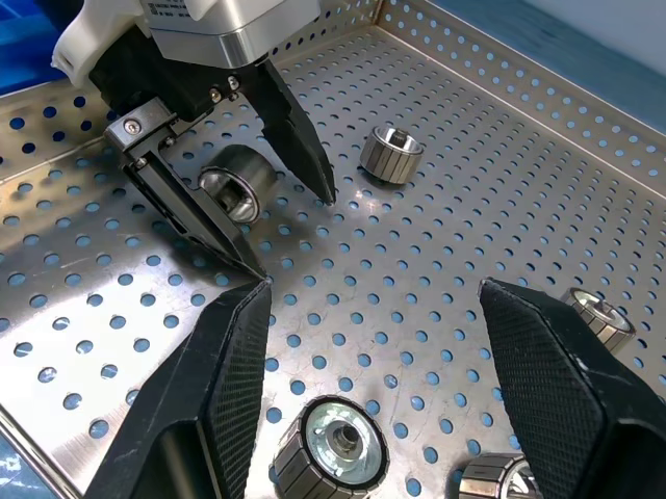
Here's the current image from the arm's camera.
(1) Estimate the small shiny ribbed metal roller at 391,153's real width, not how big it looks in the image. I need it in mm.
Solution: About 34 mm.
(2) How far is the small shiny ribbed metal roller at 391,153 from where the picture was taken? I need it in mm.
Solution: About 237 mm.
